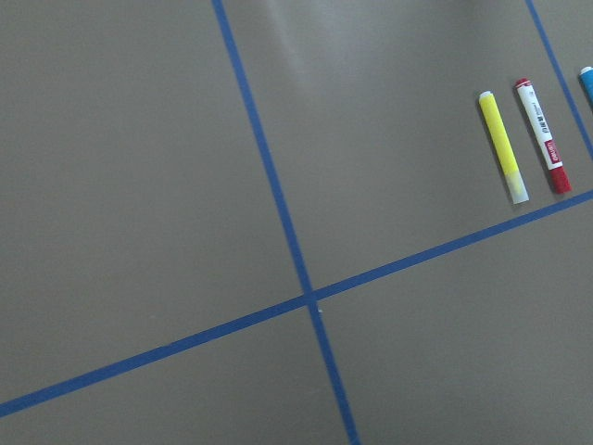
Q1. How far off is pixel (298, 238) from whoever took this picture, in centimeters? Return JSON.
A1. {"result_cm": 42.2}

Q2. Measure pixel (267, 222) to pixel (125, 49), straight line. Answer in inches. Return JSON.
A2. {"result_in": 8.4}

